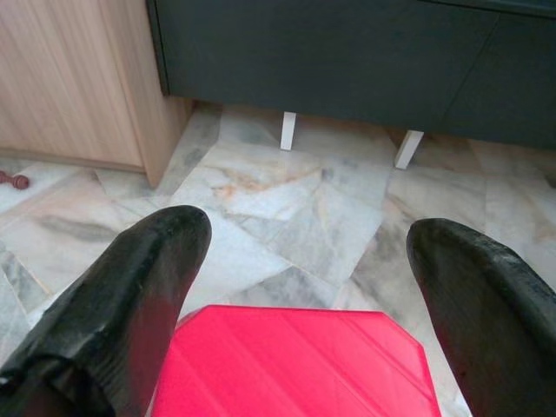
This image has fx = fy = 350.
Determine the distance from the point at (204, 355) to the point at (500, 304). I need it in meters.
roughly 0.313 m
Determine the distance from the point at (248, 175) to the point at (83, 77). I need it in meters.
roughly 0.511 m
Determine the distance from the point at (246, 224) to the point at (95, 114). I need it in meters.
roughly 0.466 m
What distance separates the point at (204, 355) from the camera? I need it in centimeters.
roughly 32.9 cm
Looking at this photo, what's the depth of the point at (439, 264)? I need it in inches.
roughly 3.4 in
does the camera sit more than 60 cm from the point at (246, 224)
yes
